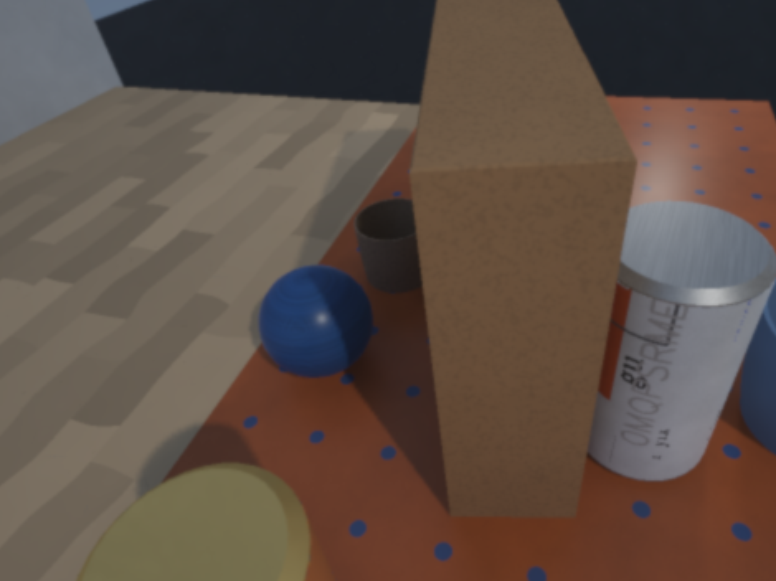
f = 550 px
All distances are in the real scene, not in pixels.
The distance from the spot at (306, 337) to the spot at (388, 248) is 9.6 cm.
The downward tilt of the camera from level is 40°.
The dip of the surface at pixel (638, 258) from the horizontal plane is 0°.
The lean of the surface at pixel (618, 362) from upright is 0°.
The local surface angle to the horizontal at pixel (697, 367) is 90°.
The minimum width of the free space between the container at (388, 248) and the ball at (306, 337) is 3.5 cm.
